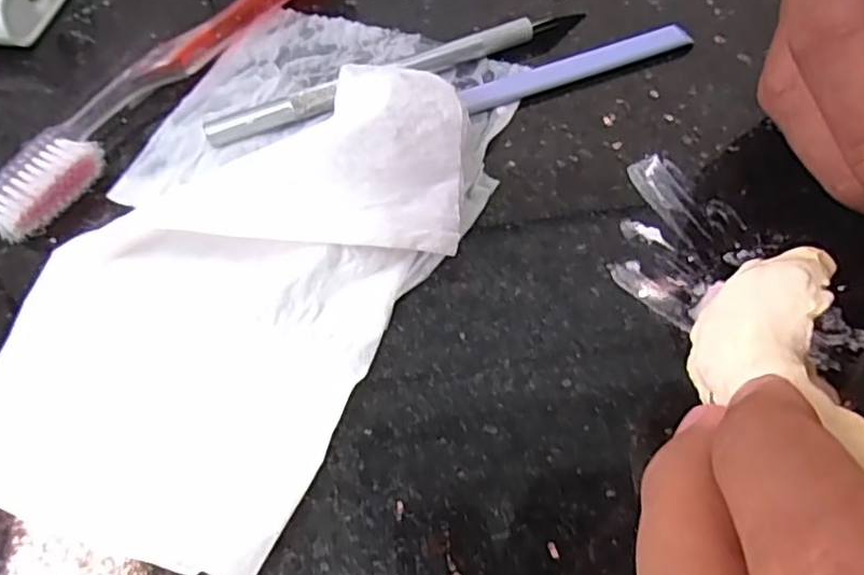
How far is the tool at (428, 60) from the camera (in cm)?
21.6
